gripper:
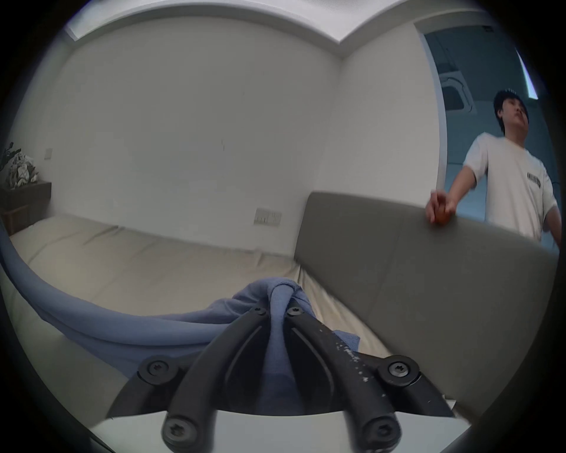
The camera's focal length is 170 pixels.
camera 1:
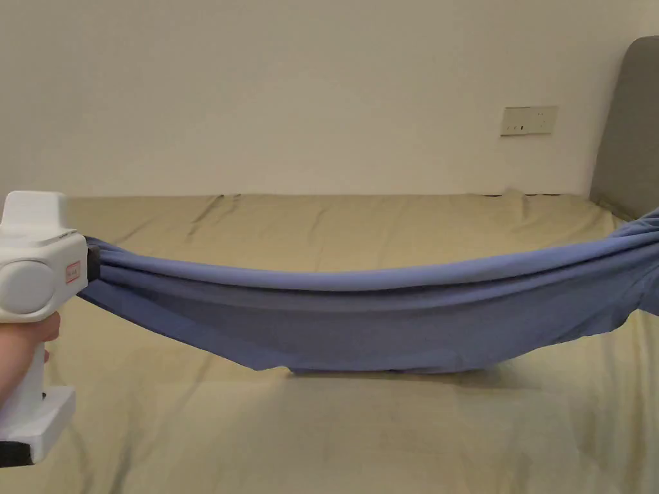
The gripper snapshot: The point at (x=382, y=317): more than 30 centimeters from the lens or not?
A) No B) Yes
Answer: B)
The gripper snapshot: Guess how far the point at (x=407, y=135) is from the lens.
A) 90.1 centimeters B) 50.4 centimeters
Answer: B)
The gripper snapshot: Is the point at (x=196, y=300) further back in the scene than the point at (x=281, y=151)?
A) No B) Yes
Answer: A)
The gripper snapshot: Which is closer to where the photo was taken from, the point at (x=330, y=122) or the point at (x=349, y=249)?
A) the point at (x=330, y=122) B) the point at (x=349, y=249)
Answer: B)
